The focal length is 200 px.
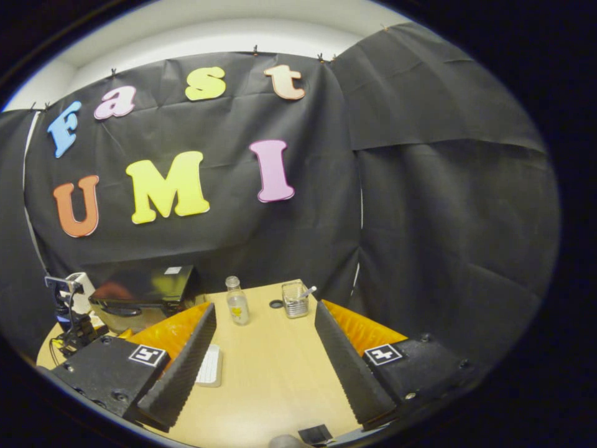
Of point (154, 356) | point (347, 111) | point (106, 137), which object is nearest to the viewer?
point (154, 356)

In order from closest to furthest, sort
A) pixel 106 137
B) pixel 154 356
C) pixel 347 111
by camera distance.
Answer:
1. pixel 154 356
2. pixel 106 137
3. pixel 347 111

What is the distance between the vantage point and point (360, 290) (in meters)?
1.066

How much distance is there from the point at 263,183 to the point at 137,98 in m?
0.795

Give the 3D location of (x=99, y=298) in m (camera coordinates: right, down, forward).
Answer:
(-0.553, 0.245, 0.307)

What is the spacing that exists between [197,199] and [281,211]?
35.8 cm

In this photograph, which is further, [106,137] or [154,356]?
[106,137]

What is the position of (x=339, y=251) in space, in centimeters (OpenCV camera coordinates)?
(21.2, 15.8, 99.6)

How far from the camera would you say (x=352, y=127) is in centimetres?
87.3

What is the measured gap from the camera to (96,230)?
1.762 ft

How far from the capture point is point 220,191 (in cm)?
74.4

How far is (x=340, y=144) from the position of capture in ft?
2.952

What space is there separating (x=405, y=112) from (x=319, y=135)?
0.436m

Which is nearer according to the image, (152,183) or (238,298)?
(238,298)

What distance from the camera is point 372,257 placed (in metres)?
0.962

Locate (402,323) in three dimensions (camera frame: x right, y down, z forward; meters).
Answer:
(0.531, 0.527, 0.756)

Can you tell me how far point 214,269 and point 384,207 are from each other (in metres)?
0.814

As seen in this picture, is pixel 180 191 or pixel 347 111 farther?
pixel 347 111

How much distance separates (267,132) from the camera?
0.768m

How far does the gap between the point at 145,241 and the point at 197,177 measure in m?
0.390

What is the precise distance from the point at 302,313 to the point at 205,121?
0.908 m

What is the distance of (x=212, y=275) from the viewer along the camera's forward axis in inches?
30.72

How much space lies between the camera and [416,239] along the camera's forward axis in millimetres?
701
